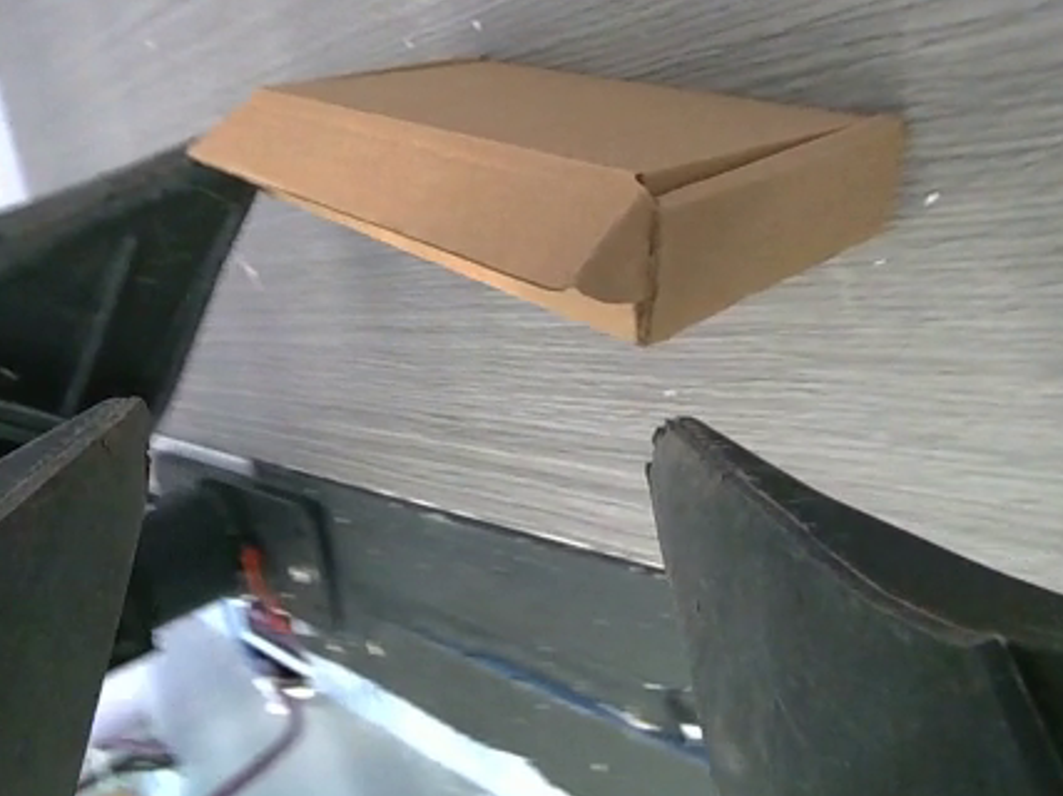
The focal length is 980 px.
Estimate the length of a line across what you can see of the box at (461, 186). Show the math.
Actual size ≈ 15.6 cm
Edges: (192, 149), (855, 242)
Size in pixels = √((855 − 192)² + (242 − 149)²) = 669 px
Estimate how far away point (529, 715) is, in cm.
37.1
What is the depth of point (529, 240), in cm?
16.1
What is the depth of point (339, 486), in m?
0.442
